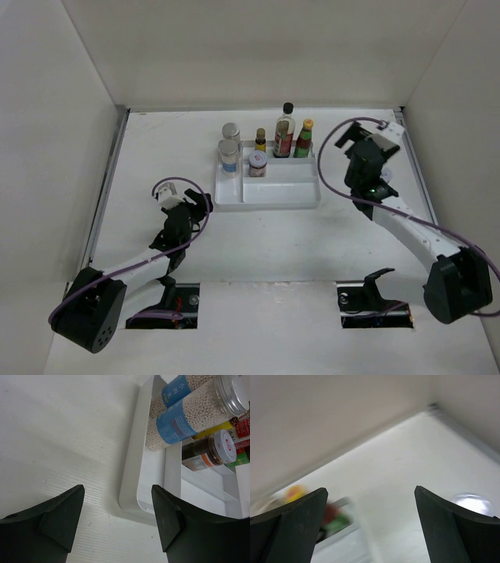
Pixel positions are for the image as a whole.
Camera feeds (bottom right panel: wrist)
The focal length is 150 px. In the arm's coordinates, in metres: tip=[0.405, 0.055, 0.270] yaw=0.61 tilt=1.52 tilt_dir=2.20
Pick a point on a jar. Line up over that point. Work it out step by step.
Jar: pixel (472, 503)
Where the gripper would land: (409, 543)
Gap right in the image ≈ 0.153 m
Gap up in the image ≈ 0.072 m
Image right, in the arm's axes = (cos(yaw), sin(yaw)) = (cos(0.61), sin(0.61)) = (0.820, 0.573)
Image up, in the arm's axes = (-sin(yaw), cos(yaw)) = (-0.573, 0.820)
Move = gap right × image right + gap up × image up = 0.153 × (0.820, 0.573) + 0.072 × (-0.573, 0.820) = (0.084, 0.147) m
Goal = tip + move = (0.405, 0.055) + (0.084, 0.147) = (0.489, 0.202) m
Length of the move = √(0.084² + 0.147²) = 0.169 m
Lined up before moving (within 0.02 m)? 0.169 ≥ 0.02, so no
